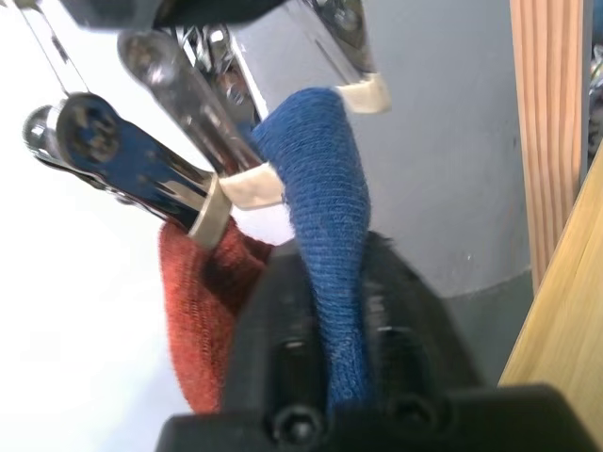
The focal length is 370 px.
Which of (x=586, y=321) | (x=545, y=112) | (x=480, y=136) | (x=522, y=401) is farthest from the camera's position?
(x=480, y=136)

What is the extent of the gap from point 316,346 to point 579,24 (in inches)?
11.84

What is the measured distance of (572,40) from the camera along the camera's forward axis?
25.9 cm

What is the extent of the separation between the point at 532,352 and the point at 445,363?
0.637 feet

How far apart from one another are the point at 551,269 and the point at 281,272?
0.242 meters

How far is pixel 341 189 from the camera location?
79 mm

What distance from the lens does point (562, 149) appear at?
12.17 inches

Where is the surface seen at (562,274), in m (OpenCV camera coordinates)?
(0.171, 0.034, 0.242)

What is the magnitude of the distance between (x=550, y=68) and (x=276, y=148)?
29.6 cm

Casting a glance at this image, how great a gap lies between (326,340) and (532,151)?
0.327 meters

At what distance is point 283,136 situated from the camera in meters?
0.082

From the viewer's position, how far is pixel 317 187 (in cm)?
7.8

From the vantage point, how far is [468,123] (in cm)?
71.7

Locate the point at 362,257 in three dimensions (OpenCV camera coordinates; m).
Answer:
(0.013, 0.007, 0.079)

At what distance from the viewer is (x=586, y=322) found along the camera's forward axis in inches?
8.37

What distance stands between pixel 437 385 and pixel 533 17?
0.995 ft

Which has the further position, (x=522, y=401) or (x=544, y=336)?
(x=544, y=336)

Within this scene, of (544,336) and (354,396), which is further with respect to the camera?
(544,336)

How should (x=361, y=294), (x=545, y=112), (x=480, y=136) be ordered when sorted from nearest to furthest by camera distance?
(x=361, y=294) < (x=545, y=112) < (x=480, y=136)

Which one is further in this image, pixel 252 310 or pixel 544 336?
pixel 544 336

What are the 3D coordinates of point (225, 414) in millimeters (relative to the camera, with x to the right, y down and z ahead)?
(-11, 28, 54)

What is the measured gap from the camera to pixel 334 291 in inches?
2.87

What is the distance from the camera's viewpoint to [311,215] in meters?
0.079
